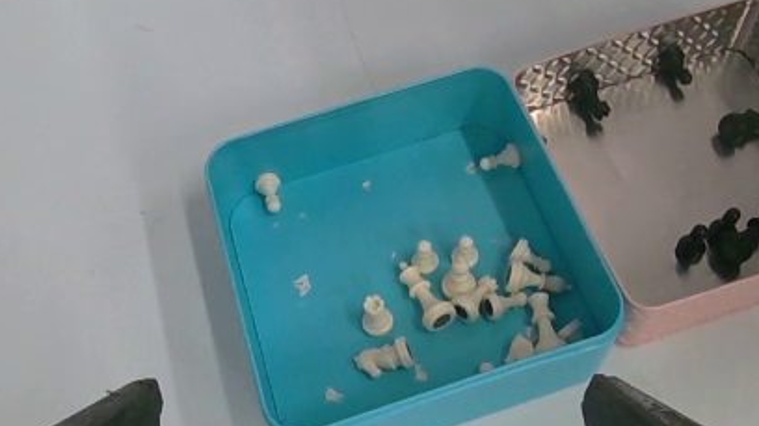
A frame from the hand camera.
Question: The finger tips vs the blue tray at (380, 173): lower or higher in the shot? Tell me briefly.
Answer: In the shot, the finger tips appear lower than the blue tray at (380, 173).

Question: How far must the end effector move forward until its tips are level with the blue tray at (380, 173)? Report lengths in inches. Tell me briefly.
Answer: 10.9 inches more.

